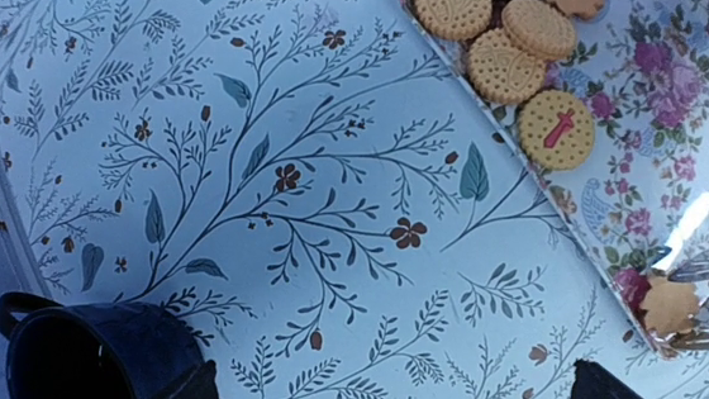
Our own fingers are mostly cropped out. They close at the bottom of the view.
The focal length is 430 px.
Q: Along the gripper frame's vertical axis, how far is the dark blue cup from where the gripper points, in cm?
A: 8.1 down
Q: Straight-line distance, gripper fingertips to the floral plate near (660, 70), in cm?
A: 27.1
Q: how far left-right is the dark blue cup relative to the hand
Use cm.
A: 16.7 to the left
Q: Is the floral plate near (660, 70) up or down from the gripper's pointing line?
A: up
